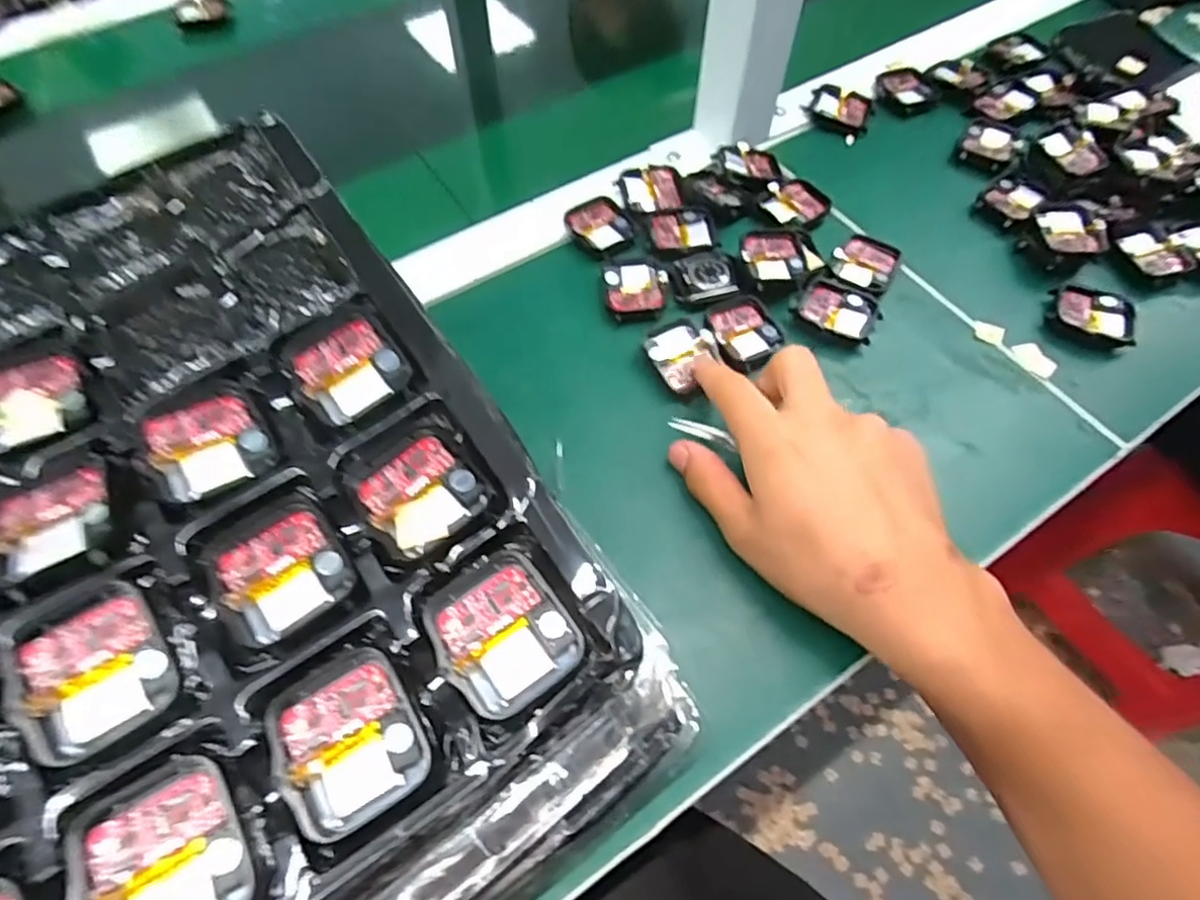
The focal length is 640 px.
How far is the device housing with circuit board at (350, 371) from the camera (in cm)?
23.1
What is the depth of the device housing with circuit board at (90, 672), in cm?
18.2
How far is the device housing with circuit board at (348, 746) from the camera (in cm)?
17.8
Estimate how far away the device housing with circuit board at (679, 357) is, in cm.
35.9
